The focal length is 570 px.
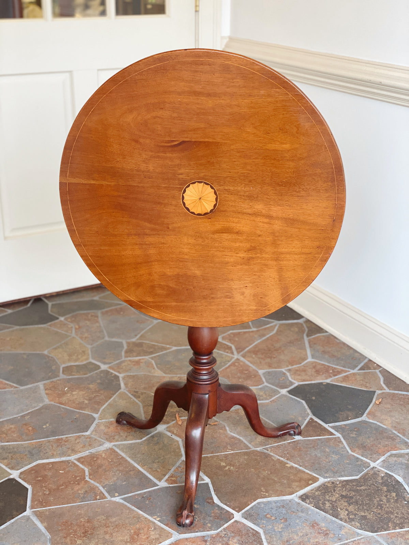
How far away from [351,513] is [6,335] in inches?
60.7

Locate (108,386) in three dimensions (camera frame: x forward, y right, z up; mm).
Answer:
(2070, -349, -416)

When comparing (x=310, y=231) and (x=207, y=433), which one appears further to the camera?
(x=207, y=433)

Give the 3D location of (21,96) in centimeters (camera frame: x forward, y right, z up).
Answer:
(243, -78, 75)

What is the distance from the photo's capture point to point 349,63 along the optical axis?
212cm

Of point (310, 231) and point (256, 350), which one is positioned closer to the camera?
point (310, 231)

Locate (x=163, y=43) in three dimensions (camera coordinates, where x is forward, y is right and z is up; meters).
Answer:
(2.63, -0.19, 1.06)

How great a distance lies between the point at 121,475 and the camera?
1.67 meters

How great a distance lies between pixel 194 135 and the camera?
1299 mm

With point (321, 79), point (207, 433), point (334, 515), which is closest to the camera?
point (334, 515)

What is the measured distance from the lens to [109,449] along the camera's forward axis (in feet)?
5.80

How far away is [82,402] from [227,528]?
721mm

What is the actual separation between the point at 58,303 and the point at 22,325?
243 mm

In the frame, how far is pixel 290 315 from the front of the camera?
2.60 meters

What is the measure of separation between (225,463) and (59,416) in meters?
0.59

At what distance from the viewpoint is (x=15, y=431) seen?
1841 millimetres

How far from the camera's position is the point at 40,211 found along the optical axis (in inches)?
103

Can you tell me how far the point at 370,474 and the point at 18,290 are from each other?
1.74 m

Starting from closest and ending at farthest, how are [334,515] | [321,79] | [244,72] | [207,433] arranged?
[244,72]
[334,515]
[207,433]
[321,79]

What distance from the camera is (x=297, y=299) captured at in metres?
2.65

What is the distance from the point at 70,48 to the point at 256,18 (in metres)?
0.84

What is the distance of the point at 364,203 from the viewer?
7.27 ft

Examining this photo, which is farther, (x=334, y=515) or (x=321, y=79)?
(x=321, y=79)
